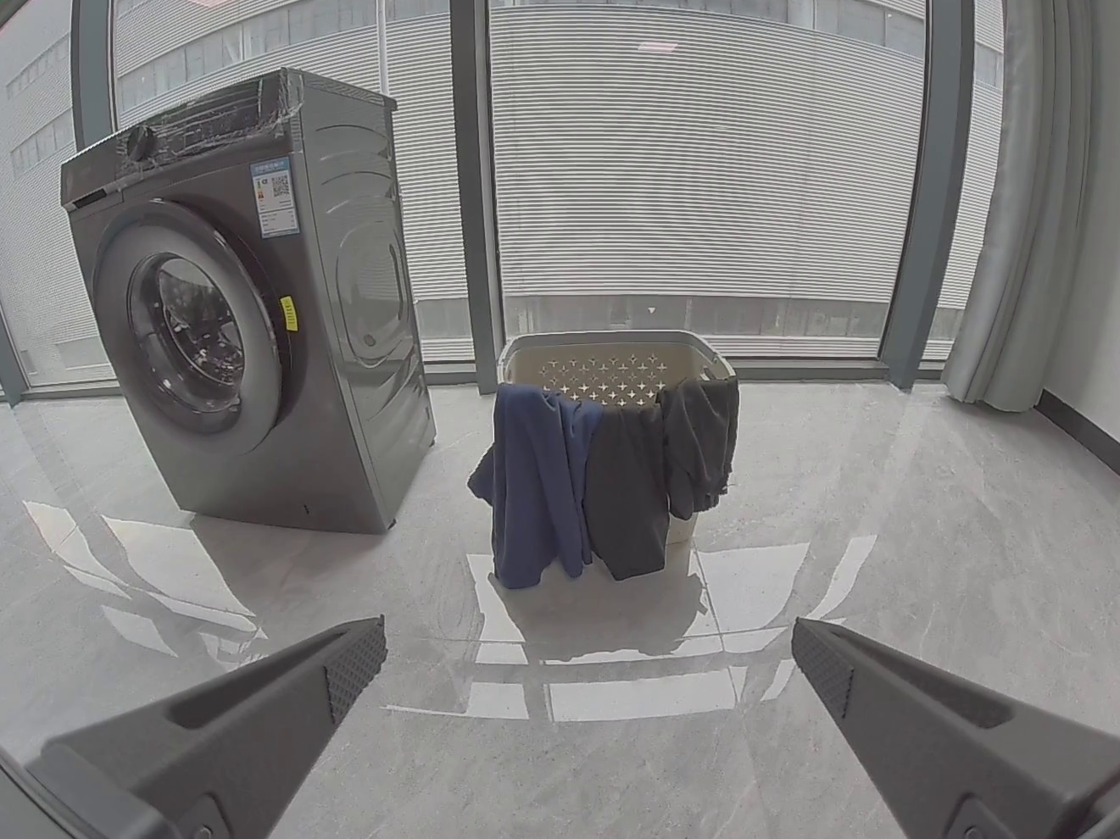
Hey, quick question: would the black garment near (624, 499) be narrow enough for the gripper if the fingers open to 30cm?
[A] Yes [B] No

[A] Yes

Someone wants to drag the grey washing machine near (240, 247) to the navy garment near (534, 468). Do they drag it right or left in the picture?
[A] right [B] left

[A] right

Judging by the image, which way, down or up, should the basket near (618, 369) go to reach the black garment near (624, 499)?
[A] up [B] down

[B] down

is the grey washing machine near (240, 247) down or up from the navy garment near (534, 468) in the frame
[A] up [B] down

[A] up

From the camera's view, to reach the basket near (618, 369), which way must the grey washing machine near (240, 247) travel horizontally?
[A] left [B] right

[B] right

